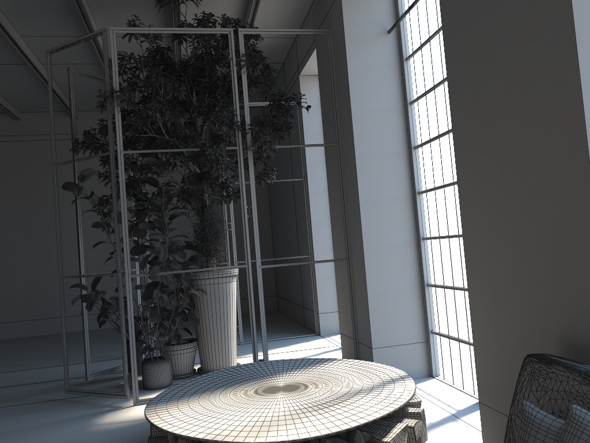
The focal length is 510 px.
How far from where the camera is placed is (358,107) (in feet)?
15.4

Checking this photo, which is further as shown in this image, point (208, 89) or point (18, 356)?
point (18, 356)

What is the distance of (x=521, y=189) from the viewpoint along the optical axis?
7.87 ft

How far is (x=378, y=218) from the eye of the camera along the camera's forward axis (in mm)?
4668

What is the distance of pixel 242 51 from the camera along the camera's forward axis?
4.91 metres

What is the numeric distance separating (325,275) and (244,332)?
1.77 m

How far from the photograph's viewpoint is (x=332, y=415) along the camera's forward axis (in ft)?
8.87

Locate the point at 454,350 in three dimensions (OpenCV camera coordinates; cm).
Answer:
(133, 108, 427)

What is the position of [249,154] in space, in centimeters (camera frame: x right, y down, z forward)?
(-43, -64, 485)

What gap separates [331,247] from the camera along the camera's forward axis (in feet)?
24.2

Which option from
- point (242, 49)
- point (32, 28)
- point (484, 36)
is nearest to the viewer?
point (484, 36)

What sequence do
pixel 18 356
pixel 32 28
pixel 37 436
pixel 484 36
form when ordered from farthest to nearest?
pixel 18 356
pixel 32 28
pixel 37 436
pixel 484 36

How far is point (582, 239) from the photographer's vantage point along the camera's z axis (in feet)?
6.73

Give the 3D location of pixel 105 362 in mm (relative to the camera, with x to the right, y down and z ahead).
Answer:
(-2445, 1814, 6580)

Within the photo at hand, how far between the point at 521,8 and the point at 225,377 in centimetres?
294

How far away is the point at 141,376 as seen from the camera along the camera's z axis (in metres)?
5.62

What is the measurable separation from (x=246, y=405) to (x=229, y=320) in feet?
8.33

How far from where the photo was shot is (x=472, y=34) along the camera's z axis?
106 inches

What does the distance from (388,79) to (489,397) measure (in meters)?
3.04

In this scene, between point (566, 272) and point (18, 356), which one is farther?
point (18, 356)

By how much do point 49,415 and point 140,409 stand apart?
0.80 m

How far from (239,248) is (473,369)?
7.10 m
